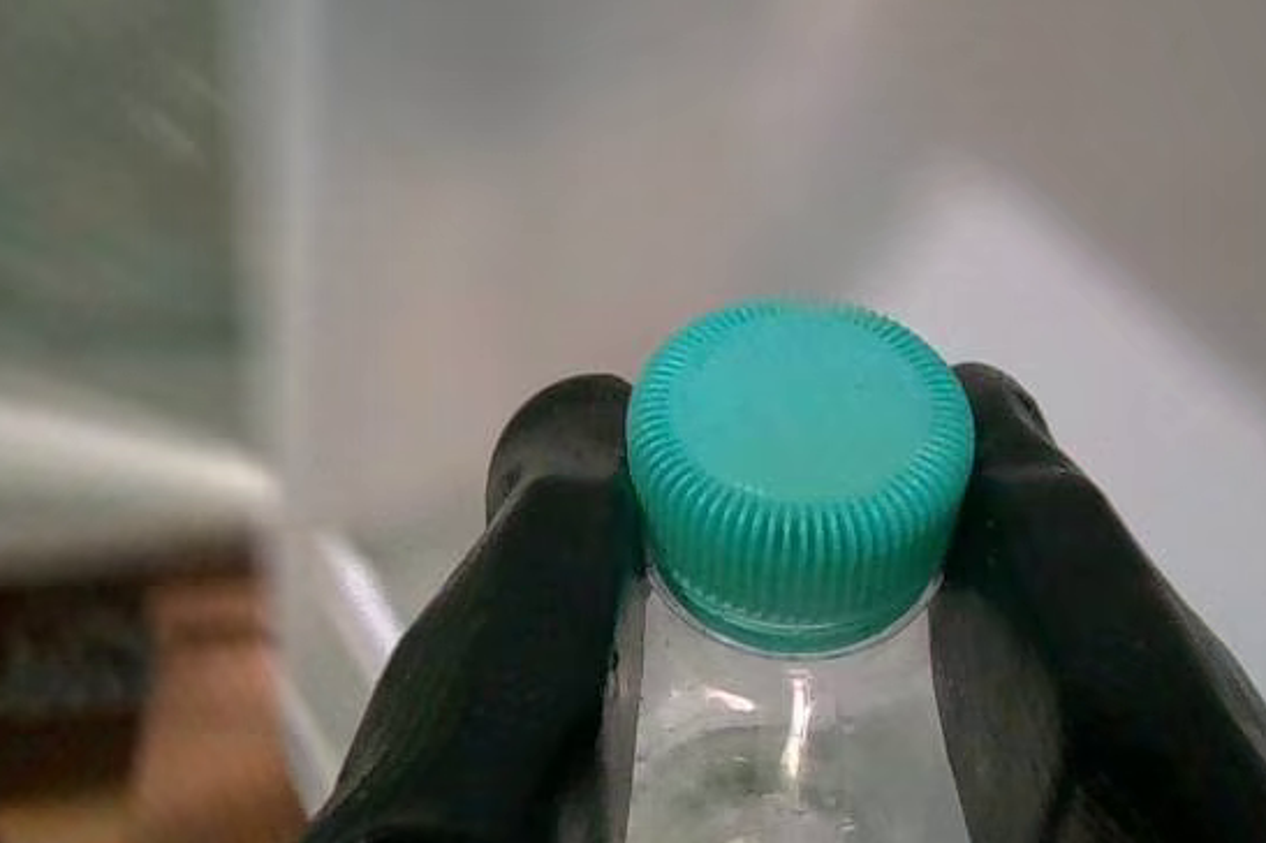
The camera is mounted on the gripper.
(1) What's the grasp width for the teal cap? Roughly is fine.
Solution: 1 in
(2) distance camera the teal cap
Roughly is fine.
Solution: 3 in
